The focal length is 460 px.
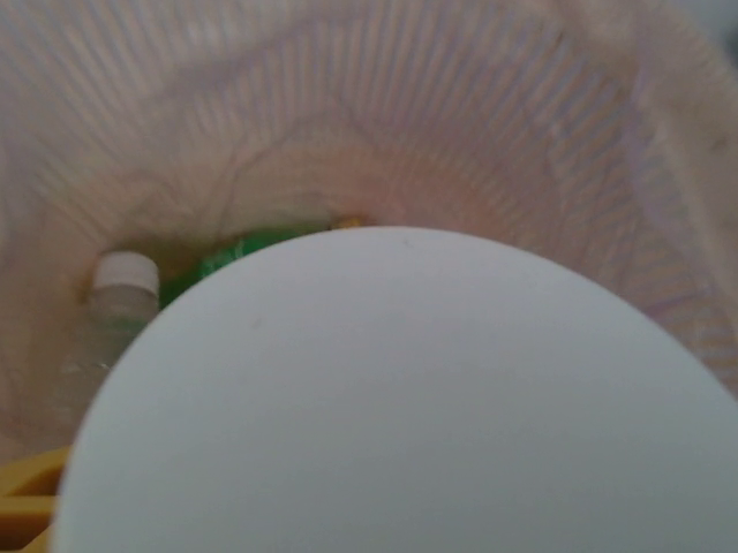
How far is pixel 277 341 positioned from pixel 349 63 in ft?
0.387

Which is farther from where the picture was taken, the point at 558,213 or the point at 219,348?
the point at 558,213

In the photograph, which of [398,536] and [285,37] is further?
[285,37]

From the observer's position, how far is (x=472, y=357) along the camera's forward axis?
6.4 centimetres

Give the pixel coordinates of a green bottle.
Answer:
[242, 254]

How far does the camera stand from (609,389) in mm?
63

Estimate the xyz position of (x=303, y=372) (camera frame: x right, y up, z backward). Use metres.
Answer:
(-0.008, -0.013, -0.062)

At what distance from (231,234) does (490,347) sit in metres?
0.226

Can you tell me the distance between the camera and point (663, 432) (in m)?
0.061

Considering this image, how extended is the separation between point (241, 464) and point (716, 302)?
0.120m

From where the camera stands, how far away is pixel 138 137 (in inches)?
6.54

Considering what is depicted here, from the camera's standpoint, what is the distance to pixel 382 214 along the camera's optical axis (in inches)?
10.53

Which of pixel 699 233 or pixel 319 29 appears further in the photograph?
pixel 319 29

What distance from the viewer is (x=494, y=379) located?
0.206 feet

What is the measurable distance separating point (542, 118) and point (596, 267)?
0.178 feet

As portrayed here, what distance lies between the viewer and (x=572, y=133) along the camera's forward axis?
0.147m

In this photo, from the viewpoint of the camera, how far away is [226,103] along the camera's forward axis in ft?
0.531

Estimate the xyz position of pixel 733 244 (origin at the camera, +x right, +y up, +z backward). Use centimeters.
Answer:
(8.9, 0.7, -10.8)
